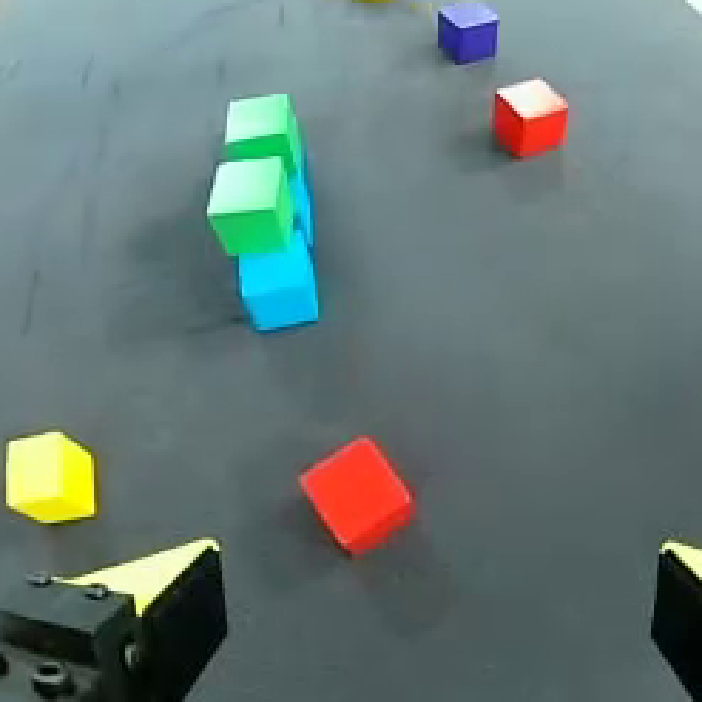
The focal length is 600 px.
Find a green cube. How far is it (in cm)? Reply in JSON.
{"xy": [248, 206], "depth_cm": 23.0}
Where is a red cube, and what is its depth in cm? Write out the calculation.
Position in the image: (356, 490)
Edge pixels: (331, 454), (385, 535)
Apparent span = √((385 − 331)² + (535 − 454)²) = 97 px
Actual span ≈ 3.5 cm
Distance from the camera = focal length × actual span / apparent span = 600 × 3.5 / 97 = 21.6 cm
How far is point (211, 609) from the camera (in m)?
0.09
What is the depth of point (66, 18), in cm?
43.4
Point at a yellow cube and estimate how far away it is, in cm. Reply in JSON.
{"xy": [46, 464], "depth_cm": 20.5}
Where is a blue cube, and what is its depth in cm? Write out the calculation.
Position in the image: (279, 291)
Edge pixels: (239, 290), (315, 275)
Apparent span = √((315 − 239)² + (290 − 275)²) = 77 px
Actual span ≈ 3.3 cm
Distance from the camera = focal length × actual span / apparent span = 600 × 3.3 / 77 = 25.7 cm
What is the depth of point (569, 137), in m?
0.33
